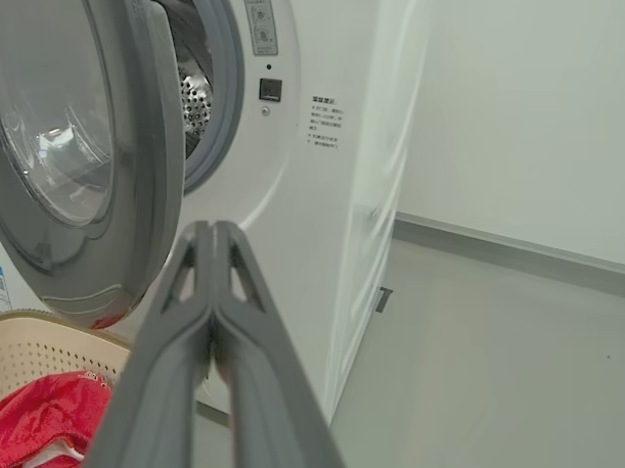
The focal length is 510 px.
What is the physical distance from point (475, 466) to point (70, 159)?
619 mm

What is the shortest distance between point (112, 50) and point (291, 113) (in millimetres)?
204

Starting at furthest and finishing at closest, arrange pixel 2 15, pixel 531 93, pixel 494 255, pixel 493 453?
pixel 494 255 > pixel 531 93 > pixel 493 453 > pixel 2 15

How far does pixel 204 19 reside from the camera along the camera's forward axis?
430 mm

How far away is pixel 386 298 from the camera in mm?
970

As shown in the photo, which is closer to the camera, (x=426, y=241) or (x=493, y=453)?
(x=493, y=453)

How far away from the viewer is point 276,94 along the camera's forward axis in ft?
1.487

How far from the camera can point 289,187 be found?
1.560ft

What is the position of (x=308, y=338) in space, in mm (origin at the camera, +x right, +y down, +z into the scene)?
(-7, 110, 551)

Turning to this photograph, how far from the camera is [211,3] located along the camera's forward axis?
422mm

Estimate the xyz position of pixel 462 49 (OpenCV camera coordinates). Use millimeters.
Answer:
(258, -323, 934)

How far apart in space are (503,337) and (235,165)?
61.3cm

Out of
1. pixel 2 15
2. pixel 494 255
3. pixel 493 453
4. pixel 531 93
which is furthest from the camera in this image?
pixel 494 255

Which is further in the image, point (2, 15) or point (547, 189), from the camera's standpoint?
point (547, 189)

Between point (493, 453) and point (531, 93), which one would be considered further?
point (531, 93)

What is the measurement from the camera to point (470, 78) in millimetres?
954

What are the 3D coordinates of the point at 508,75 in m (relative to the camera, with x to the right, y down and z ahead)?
(0.328, -0.273, 0.933)

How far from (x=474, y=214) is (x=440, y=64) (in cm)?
30.3

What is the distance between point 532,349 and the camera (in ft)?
2.977

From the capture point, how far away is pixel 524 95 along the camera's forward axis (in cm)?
94.4

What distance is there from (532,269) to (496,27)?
0.490 metres

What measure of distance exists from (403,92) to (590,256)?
2.023 feet

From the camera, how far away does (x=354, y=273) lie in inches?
22.15
